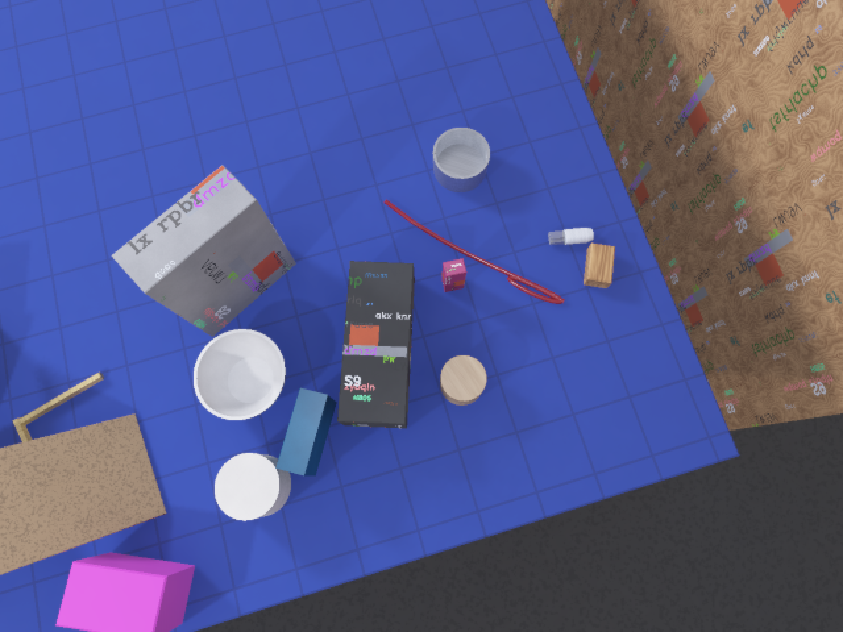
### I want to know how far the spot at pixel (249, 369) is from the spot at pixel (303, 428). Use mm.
101

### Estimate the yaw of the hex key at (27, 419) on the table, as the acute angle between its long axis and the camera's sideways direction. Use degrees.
33

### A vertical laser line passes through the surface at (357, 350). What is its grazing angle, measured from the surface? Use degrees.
90

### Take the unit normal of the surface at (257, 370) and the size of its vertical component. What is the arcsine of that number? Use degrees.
90

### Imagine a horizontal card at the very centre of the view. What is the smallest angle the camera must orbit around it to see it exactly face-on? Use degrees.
15

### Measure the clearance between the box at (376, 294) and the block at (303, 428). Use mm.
9

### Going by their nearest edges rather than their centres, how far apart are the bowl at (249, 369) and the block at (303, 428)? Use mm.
19

